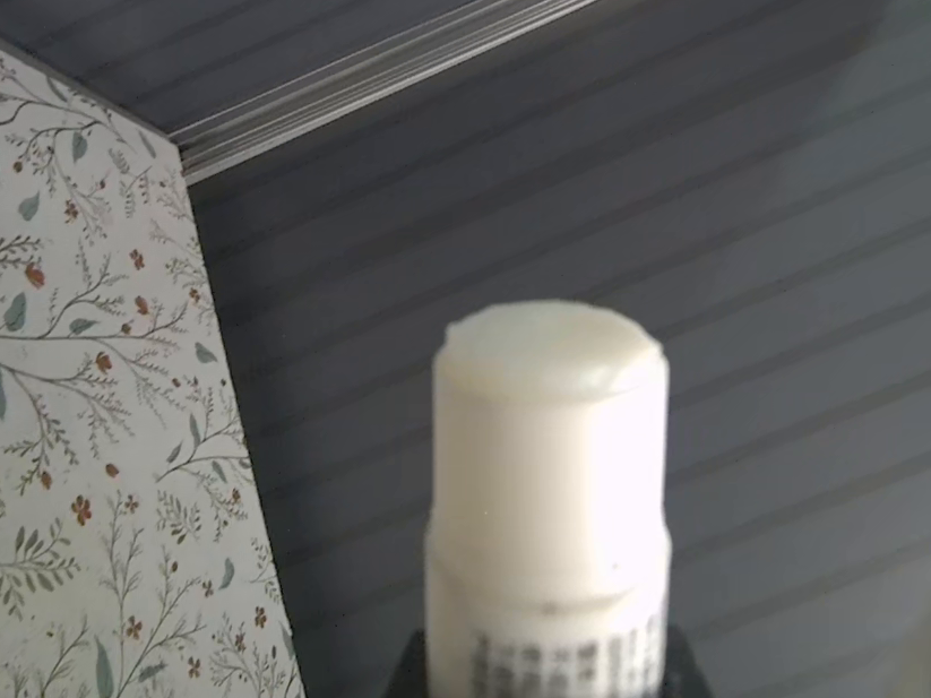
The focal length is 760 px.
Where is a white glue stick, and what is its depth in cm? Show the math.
Pixel: (551, 377)
Edge pixels: (425, 609), (664, 609)
Span in the image = 664 - 425 = 239 px
True span ≈ 2.3 cm
Depth = focal length × true span / span in the image = 760 × 2.3 / 239 = 7.3 cm
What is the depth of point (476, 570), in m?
0.070
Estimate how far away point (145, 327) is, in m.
0.613
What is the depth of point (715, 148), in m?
0.722
